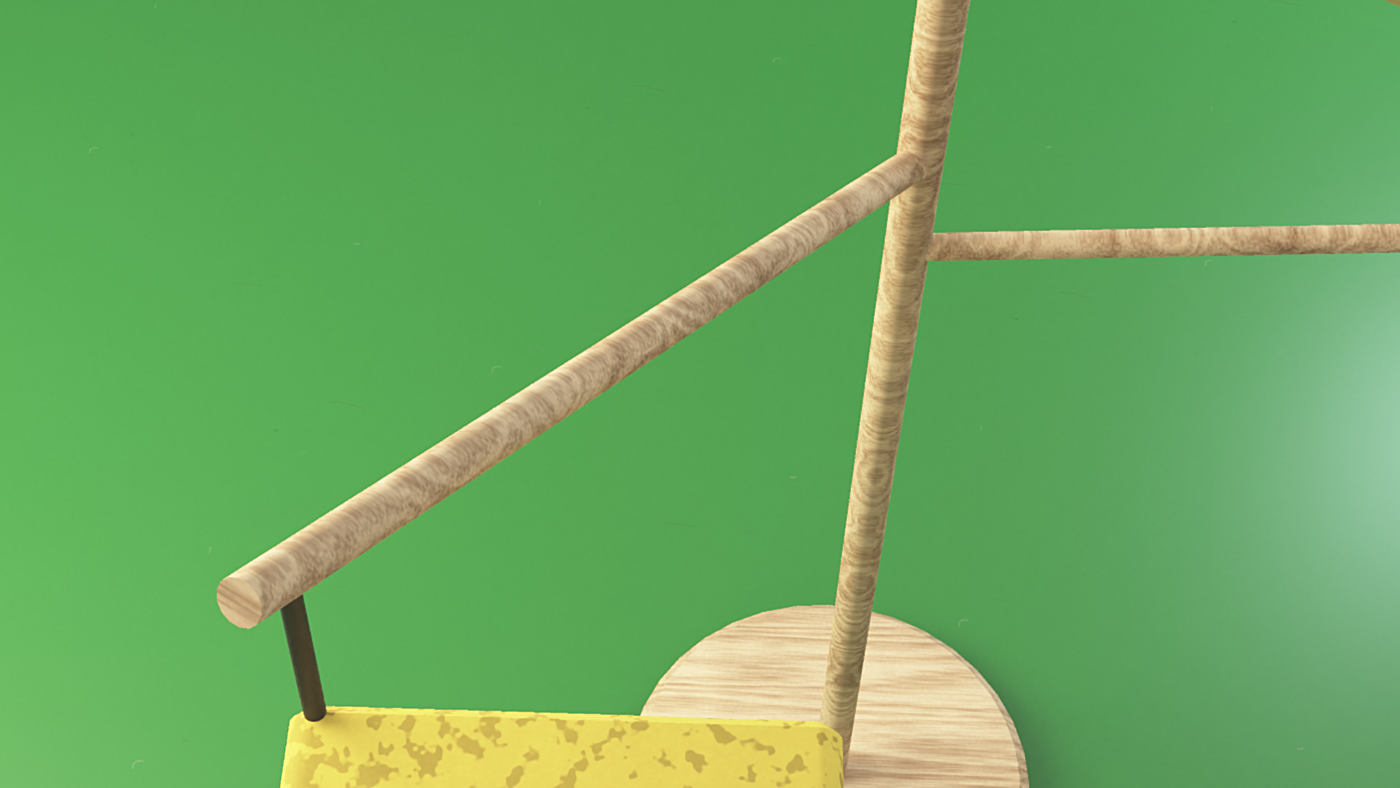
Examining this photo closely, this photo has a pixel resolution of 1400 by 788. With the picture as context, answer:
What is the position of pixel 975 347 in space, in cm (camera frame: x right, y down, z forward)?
(9.0, -1.5, 74.9)

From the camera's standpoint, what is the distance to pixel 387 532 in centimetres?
29.1

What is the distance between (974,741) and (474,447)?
1.196 feet

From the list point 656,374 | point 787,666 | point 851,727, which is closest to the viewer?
point 851,727

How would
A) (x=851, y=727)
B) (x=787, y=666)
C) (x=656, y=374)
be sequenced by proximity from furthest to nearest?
(x=656, y=374) > (x=787, y=666) > (x=851, y=727)

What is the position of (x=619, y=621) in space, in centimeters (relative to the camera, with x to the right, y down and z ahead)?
(-2.4, 6.8, 68.1)

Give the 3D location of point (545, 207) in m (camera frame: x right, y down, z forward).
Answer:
(-0.053, -0.064, 0.781)

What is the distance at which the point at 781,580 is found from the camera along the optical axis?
691mm

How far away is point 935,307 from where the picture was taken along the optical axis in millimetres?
759

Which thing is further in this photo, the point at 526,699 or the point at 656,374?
the point at 656,374

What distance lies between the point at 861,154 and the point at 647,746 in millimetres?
519

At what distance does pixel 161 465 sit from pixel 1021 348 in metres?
0.28

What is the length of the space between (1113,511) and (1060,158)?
0.493 feet

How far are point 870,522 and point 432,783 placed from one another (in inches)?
9.70

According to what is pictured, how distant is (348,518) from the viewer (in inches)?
11.22

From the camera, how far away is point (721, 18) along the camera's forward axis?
0.84 metres

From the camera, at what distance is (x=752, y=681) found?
0.65 meters

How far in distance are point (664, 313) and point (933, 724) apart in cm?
32.0

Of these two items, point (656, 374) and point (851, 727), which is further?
point (656, 374)

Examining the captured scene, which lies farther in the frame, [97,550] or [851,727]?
[97,550]

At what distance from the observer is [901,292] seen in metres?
0.47

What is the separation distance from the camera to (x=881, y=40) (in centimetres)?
83.6

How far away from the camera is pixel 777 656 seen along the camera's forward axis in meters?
0.66
